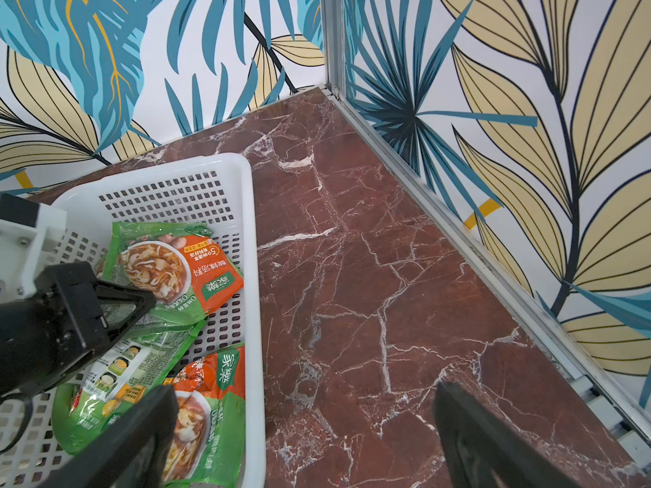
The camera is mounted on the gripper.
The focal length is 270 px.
Query: Next: the point at (331, 151) or the point at (414, 288), which is closer to the camera?
Result: the point at (414, 288)
Query: Which is the more distant of the point at (330, 125) and the green soup-picture packet @ (172, 267)?
Result: the point at (330, 125)
Query: Give me the direct distance from the green soup-picture packet @ (172, 267) to the point at (454, 245). Use metres.
Result: 0.379 meters
Query: Need to know how much deeper the point at (279, 135) is than the point at (544, 157). Use metres.
Result: 0.230 meters
Query: Checking: how far is the point at (512, 62) from my camera right now? Use metres.
Result: 0.289 meters
Query: If I'm looking through this camera, how far away is the point at (454, 245)? Use metres.
Result: 0.389 meters
Query: If you measured straight from the point at (279, 135) to the point at (414, 288) with a ruler, what would you get? Use metres.
Result: 0.367 meters
